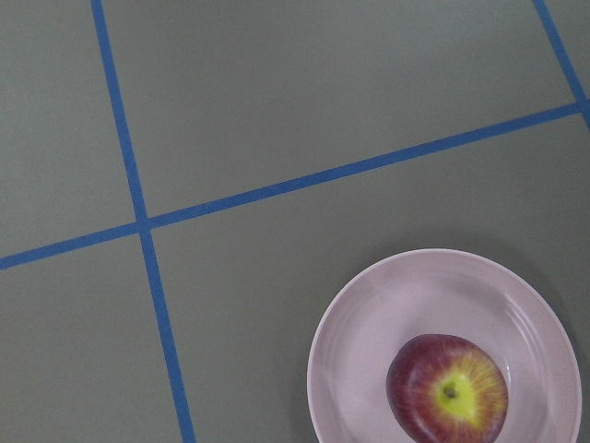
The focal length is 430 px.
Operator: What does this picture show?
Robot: It shows a grey surface marked with crossing blue lines, with a round pink dish holding a single apple in the lower right.
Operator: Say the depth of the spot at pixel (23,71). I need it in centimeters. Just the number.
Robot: 40.5
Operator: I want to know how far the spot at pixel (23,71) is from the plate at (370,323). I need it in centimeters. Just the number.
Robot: 39.5
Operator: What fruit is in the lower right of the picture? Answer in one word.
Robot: Apple
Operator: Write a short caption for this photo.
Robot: A red and yellow apple sits in a pale pink dish on a grey surface with blue lines.
